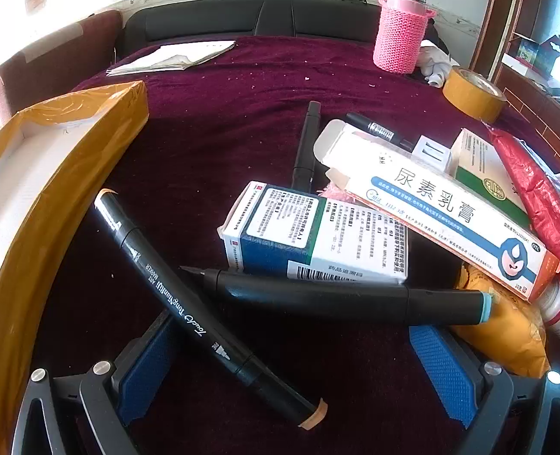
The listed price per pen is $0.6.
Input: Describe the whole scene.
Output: A gripper with blue pads reaches over a surface covered in dark maroon cloth, where black pens or markers lie among small printed boxes and packages. A pink textured container, a roll of tape and some folded paper sit farther back, and part of a yellow-edged box or tray shows on the left.
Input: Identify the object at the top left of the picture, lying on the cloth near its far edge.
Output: It is a piece of folded white paper.
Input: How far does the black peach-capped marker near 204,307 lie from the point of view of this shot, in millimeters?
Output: Close to 96 mm.
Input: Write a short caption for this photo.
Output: A robot gripper hovers over a cluttered, cloth-covered table.
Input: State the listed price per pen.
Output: The listed price is $0.6 per pen.
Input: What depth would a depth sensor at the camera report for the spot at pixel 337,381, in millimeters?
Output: Depth: 115 mm.
